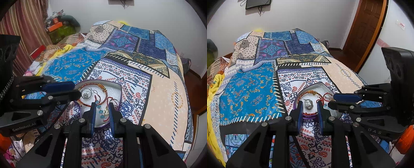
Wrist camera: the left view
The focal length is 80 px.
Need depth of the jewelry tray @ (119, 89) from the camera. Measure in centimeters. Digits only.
15.1
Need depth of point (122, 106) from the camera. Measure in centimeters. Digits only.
16.4
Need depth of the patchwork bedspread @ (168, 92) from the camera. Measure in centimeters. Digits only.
16.8
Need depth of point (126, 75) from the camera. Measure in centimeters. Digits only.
21.3
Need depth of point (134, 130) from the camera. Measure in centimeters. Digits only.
6.1
